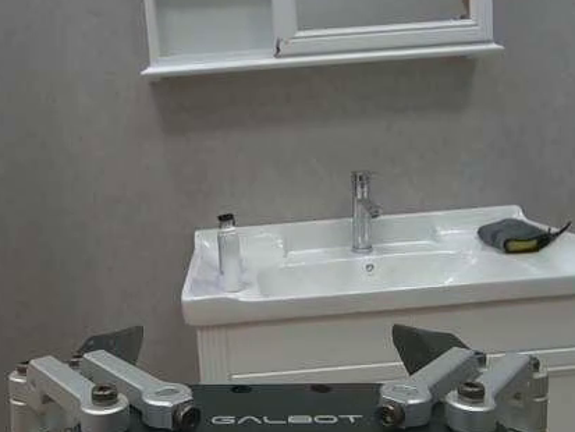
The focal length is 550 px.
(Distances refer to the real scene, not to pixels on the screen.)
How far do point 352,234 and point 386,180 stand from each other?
6.64 inches

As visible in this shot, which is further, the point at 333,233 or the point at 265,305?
the point at 333,233

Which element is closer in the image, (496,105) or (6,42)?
(6,42)

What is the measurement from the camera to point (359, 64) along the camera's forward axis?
1309 mm

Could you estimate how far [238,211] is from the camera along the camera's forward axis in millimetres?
1321

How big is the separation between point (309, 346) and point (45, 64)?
88.0 centimetres

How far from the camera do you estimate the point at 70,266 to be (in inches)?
51.21

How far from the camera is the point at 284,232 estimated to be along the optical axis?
1.325 m

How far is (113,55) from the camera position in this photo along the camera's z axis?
123.9cm

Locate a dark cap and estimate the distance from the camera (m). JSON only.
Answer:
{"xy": [226, 219], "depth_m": 1.014}

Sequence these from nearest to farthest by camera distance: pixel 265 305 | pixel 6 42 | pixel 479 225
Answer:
pixel 265 305, pixel 6 42, pixel 479 225

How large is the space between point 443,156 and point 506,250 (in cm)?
28.6

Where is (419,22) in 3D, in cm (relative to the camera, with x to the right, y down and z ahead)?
(29.1, -42.7, 123.4)

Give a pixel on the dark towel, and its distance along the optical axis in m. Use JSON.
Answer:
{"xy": [517, 234], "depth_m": 1.210}

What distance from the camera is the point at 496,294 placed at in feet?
3.029

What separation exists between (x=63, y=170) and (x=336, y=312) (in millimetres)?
760

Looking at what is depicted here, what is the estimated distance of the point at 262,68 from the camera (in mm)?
1281

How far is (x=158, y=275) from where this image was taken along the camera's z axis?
1.331 m

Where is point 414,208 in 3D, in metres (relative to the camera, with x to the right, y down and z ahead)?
(0.309, -0.019, 1.382)
